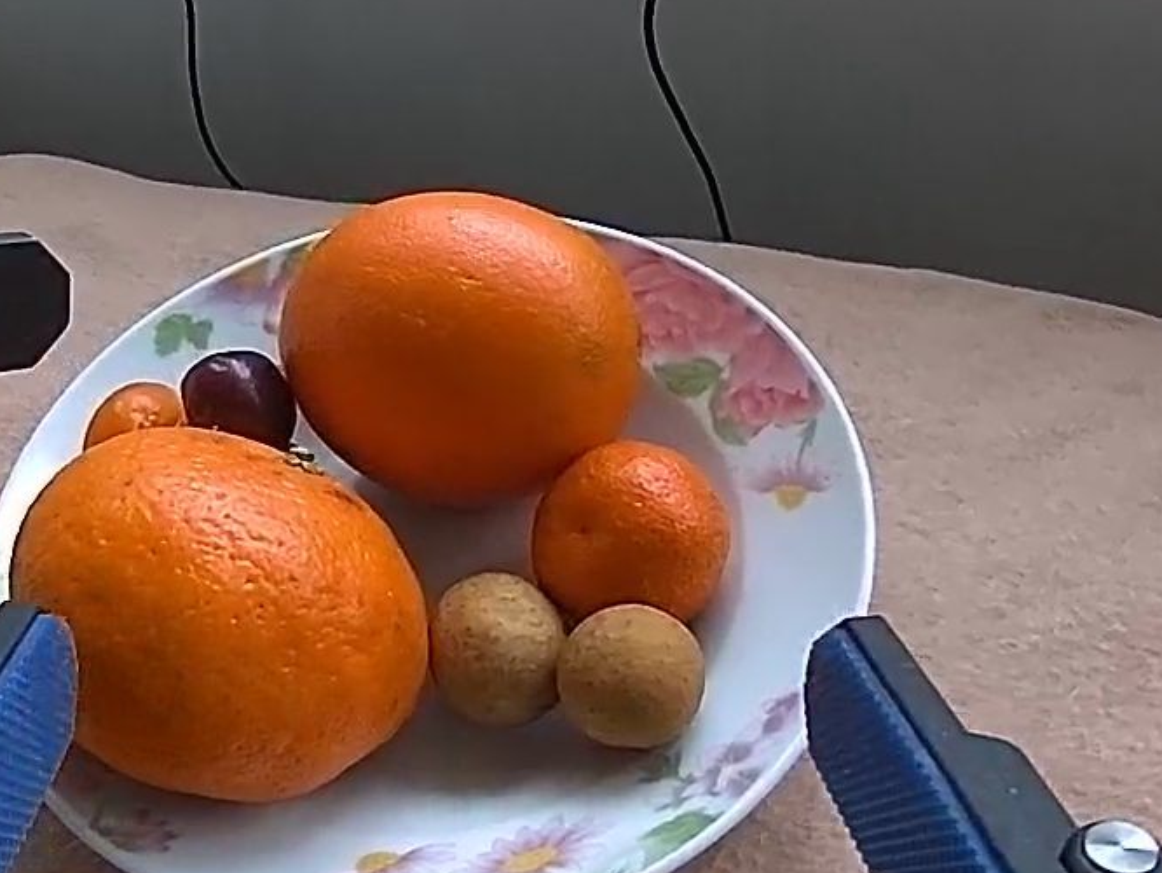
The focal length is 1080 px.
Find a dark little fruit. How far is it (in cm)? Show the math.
Location: (227, 388)
Opposite edges: (184, 377), (295, 407)
Size in pixels = √((295 − 184)² + (407 − 377)²) = 115 px
Physical size ≈ 2.4 cm
Depth = focal length × physical size / size in pixels = 1080 × 2.4 / 115 = 22.5 cm
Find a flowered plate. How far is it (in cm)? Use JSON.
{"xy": [459, 837], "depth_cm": 16.7}
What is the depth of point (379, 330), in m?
0.205
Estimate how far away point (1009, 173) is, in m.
0.382
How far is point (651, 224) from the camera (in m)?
0.466
